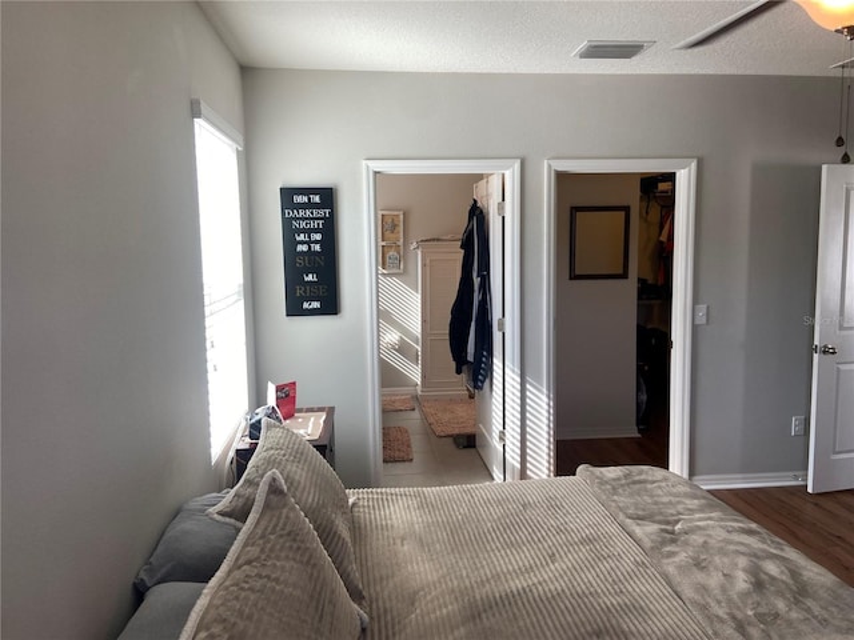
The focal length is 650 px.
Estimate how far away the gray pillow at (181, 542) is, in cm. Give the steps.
Opposite edges: (207, 494), (145, 594)
Real size ≈ 32.4 cm
Size in pixels = sqrt((207 - 145)^2 + (594 - 494)^2) = 118 px
Distance from the camera = focal length * real size / size in pixels = 650 * 32.4 / 118 = 178.5 cm
